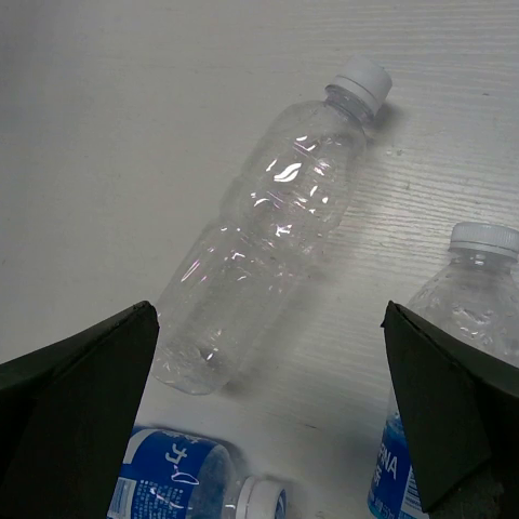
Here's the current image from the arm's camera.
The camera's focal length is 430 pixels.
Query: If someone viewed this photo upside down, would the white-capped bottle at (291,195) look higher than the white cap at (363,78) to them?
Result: yes
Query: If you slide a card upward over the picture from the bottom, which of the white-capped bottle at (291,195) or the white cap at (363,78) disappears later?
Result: the white cap
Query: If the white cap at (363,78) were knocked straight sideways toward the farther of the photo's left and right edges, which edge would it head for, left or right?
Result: left
